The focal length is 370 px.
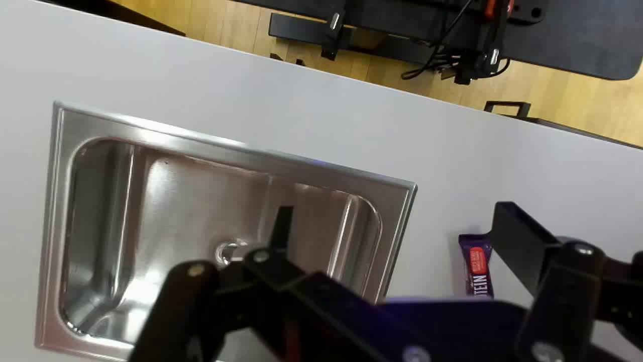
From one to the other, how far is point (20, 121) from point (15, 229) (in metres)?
0.154

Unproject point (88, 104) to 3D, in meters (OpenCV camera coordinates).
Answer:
(-0.308, -0.095, 0.478)

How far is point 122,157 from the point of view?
0.568m

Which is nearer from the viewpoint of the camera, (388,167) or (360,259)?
(388,167)

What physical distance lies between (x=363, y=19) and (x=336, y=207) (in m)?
0.284

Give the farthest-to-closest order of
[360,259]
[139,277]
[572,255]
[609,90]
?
[609,90]
[139,277]
[360,259]
[572,255]

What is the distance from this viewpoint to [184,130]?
1.593ft

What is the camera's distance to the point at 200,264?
0.361 feet

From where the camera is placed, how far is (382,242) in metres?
0.511

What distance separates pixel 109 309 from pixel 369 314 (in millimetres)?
663

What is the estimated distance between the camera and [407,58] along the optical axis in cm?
119.3

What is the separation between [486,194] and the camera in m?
0.497

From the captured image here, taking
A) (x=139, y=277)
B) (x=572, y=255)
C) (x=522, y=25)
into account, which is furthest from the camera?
(x=139, y=277)

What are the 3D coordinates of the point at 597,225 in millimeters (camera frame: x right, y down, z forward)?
(374, 68, 504)

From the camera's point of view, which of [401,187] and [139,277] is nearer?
[401,187]

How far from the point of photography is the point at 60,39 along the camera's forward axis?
46.2cm

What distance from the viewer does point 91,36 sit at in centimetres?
46.1

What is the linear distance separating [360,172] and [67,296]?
472mm

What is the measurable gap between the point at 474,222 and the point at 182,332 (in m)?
0.486

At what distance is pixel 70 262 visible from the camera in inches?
21.10

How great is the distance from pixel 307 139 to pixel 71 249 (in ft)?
1.249

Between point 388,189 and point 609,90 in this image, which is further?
point 609,90

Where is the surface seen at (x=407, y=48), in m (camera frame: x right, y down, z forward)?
(0.266, -0.415, 1.186)
